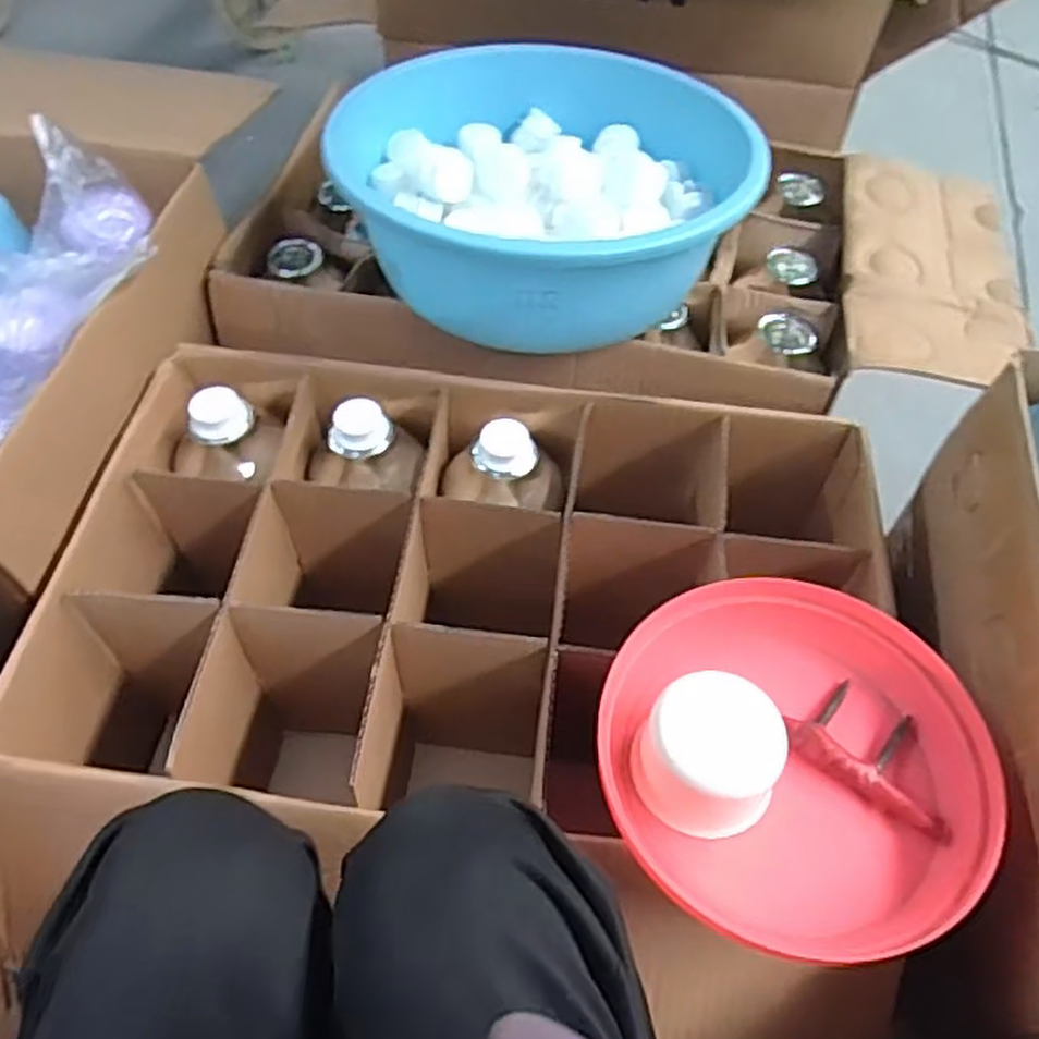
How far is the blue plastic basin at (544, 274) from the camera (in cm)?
79.7
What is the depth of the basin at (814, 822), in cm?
51.6
